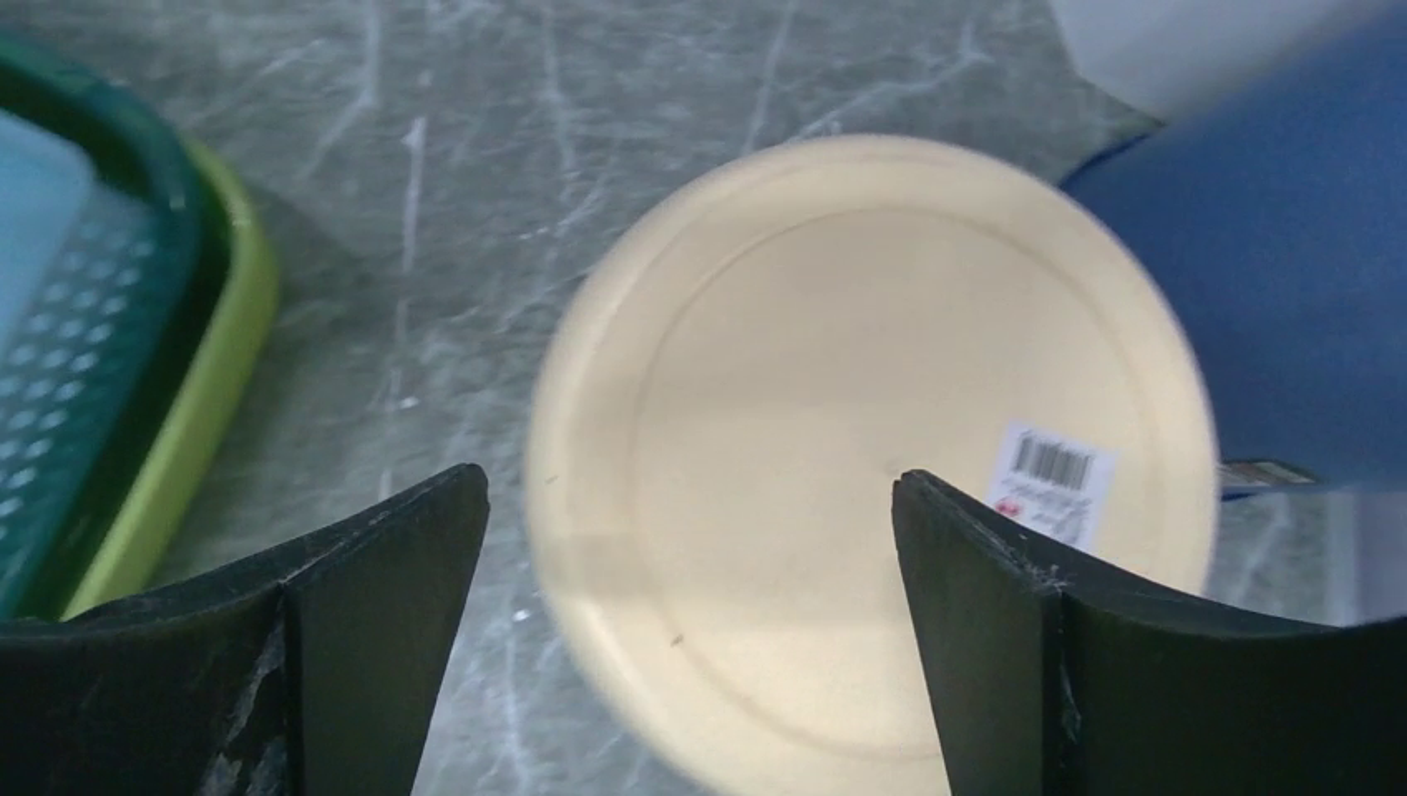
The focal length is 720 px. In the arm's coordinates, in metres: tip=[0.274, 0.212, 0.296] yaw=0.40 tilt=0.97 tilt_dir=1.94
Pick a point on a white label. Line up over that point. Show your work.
White label: pixel (1047, 490)
Going straight down, the gripper lands at: (689, 481)
Offset right in the picture ≈ 0.100 m
Offset up in the picture ≈ -0.003 m
Picture right, in the arm's axes = (cos(yaw), sin(yaw)) = (cos(0.40), sin(0.40)) = (0.921, 0.389)
Picture up, in the arm's axes = (-sin(yaw), cos(yaw)) = (-0.389, 0.921)
Move = offset right × picture right + offset up × picture up = 0.100 × (0.921, 0.389) + (-0.003) × (-0.389, 0.921) = (0.093, 0.036) m
Target = tip + move = (0.274, 0.212) + (0.093, 0.036) = (0.367, 0.248) m
Distance to move = √(0.093² + 0.036²) = 0.100 m
Already lined up (within 0.02 m)? 0.100 ≥ 0.02, so no
